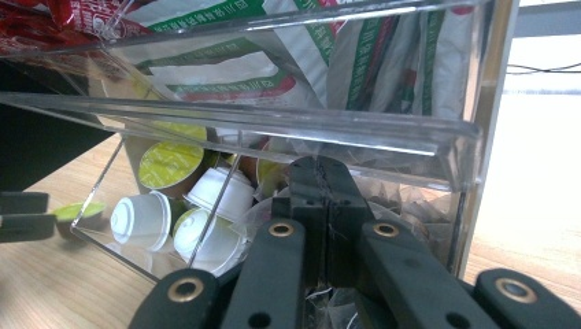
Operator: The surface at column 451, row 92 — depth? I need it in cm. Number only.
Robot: 9.2
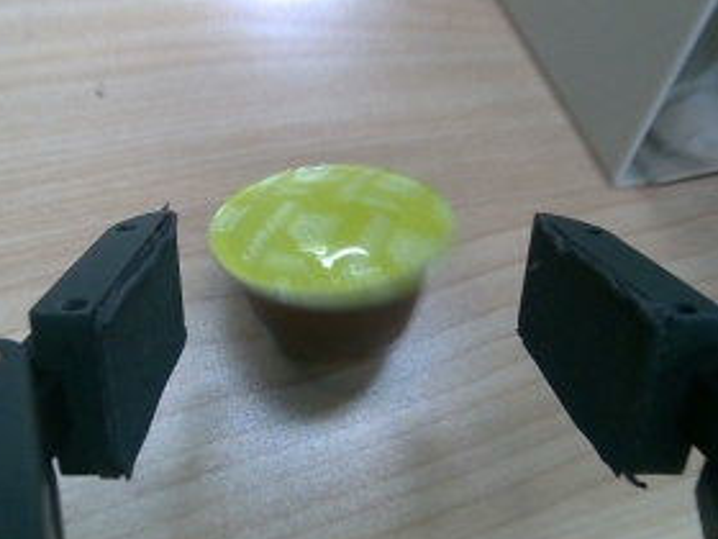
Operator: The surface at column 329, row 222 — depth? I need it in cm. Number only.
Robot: 8.5
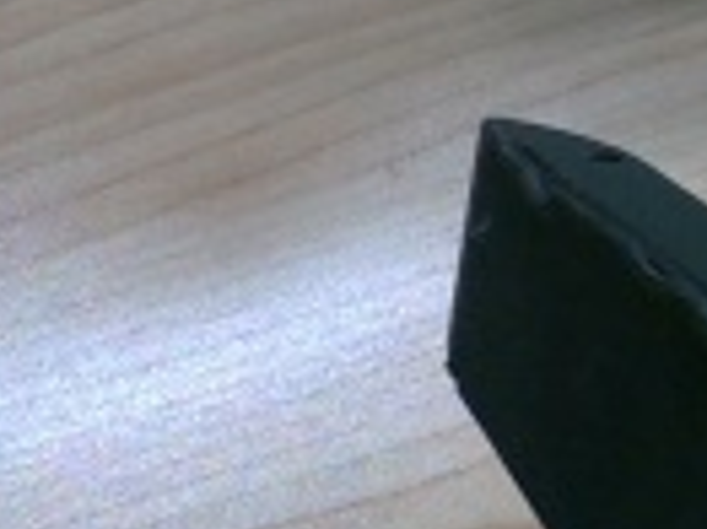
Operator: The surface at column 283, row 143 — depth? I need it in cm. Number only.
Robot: 17.4
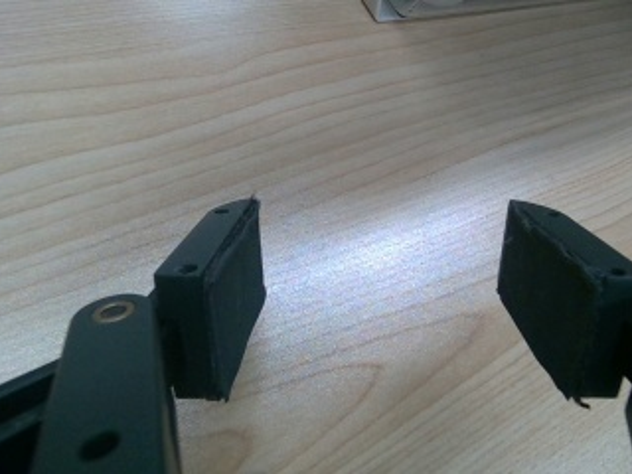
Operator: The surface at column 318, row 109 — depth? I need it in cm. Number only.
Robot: 16.6
